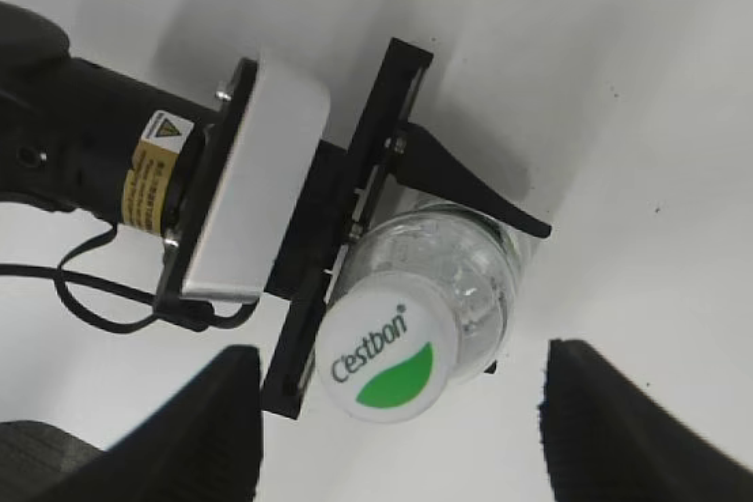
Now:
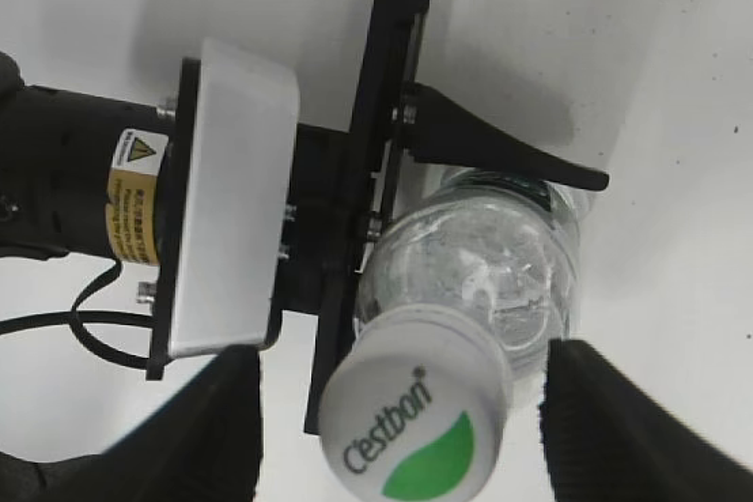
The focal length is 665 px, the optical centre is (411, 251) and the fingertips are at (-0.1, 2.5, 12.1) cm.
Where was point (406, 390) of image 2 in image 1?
[389, 321]
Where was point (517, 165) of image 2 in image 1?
[481, 204]
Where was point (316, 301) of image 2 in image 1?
[293, 286]
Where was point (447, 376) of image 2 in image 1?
[420, 314]
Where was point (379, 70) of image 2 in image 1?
[382, 107]
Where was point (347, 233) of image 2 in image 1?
[333, 231]
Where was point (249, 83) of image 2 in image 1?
[296, 89]
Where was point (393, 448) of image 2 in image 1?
[371, 364]
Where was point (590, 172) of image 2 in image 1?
[538, 222]
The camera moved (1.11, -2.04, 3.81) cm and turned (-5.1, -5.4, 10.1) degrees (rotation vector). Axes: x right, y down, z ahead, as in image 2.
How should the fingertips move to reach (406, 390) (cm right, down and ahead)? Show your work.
Same point in image 1: (389, 321)
Lens distortion: small
Corrected for the turn = (389, 321) rotated by (5.1, 5.4, -10.1) degrees = (459, 259)
Parallax in y = 259 − 390 = -131 px
Pixels from centre = 259 − 251 = 8 px
Depth = (focal length × move down − pixels from centre × move ahead) ÷ parallax = (665 × (-2.04) − 8 × 3.81) ÷ (-131) = (-1356.6 − 30.48) ÷ (-131) = -1387.08 ÷ (-131) = 10.6 cm
Right of the camera = (x − centre x) × depth ÷ focal length = (406 − 411) × 10.6 ÷ 665 = -0.1 cm
Down from the camera = (y − centre y) × depth ÷ focal length = (390 − 251) × 10.6 ÷ 665 = 2.2 cm
From the fingertips = (right, down, depth) − fingertips = (-0.1, 2.2, 10.6) − (-0.1, 2.5, 12.1) = (0.0, -0.3, -1.5) cm
Between the fingers? yes
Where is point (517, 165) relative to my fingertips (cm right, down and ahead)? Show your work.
Same point in image 1: (481, 204)
Lens distortion: small
Corrected for the turn = (481, 204) rotated by (5.1, 5.4, -10.1) degrees = (531, 126)
Parallax in y = 126 − 165 = -39 px
Pixels from centre = 126 − 251 = -125 px
Depth = (focal length × move down − pixels from centre × move ahead) ÷ parallax = (665 × (-2.04) − (-125) × 3.81) ÷ (-39) = (-1356.6 − (-476.25)) ÷ (-39) = -880.35 ÷ (-39) = 22.6 cm
Right of the camera = (x − centre x) × depth ÷ focal length = (517 − 411) × 22.6 ÷ 665 = 3.6 cm
Down from the camera = (y − centre y) × depth ÷ focal length = (165 − 251) × 22.6 ÷ 665 = -2.9 cm
From the fingertips = (right, down, depth) − fingertips = (3.6, -2.9, 22.6) − (-0.1, 2.5, 12.1) = (3.7, -5.4, 10.5) cm
Between the fingers? no
